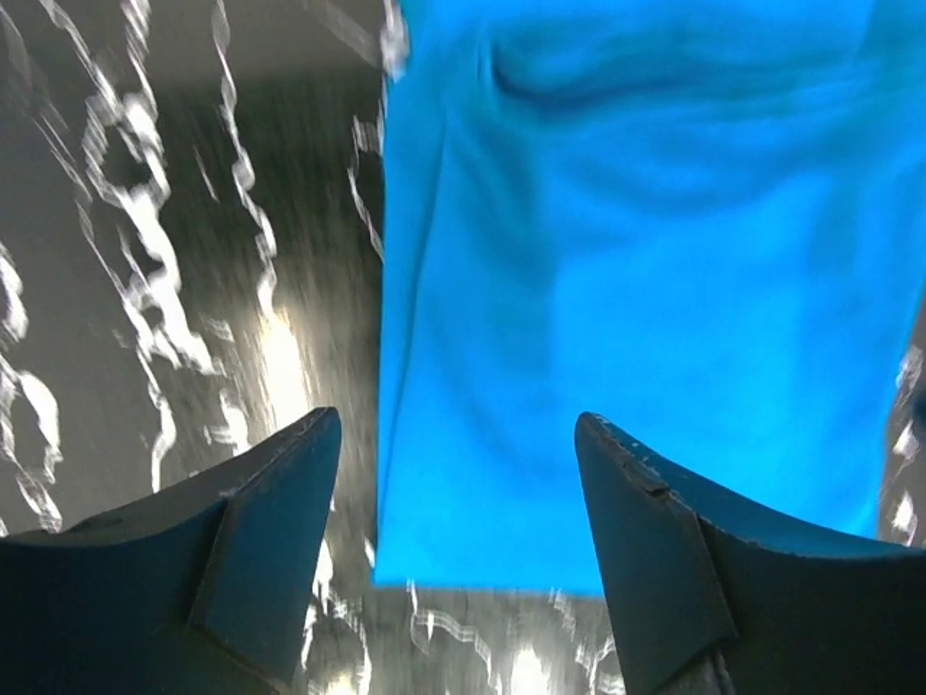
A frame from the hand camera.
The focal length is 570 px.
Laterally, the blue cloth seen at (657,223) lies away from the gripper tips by 6.5 centimeters to the right.
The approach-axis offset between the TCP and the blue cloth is 7.2 centimeters.
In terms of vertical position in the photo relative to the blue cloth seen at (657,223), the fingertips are further down.
